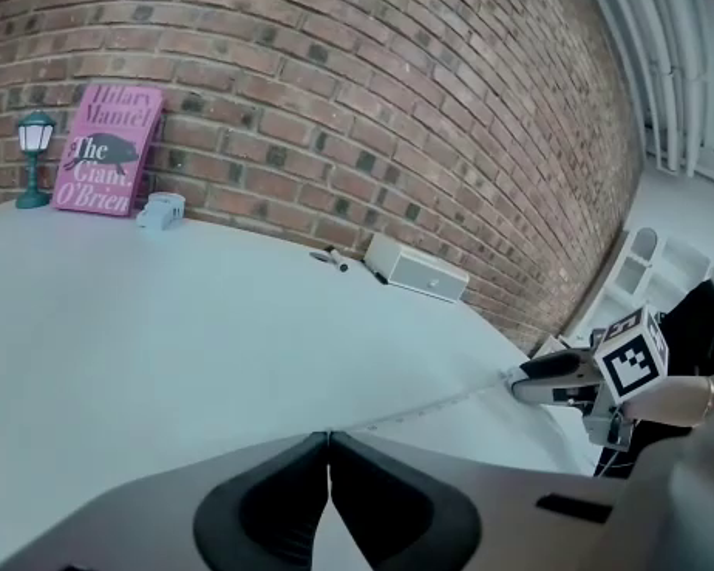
> How far does the camera sit from the spot at [516, 324]?
1247 millimeters
> How far back from the lens is the tape at [438, 407]?
207 millimeters
> From the camera's point of view, how much farther is the spot at [530, 212] than the spot at [320, 217]?
304 millimeters
> Determine the additional camera distance of the spot at [125, 205] over the spot at [430, 401].
67 millimeters
> Camera-wise, the spot at [461, 130] or the spot at [155, 256], which is closer?
The spot at [155, 256]
> Determine the distance from the spot at [320, 217] to the tape at [438, 407].
464 millimeters
> what is distance between the spot at [461, 130] and the spot at [516, 324]
1126 millimeters
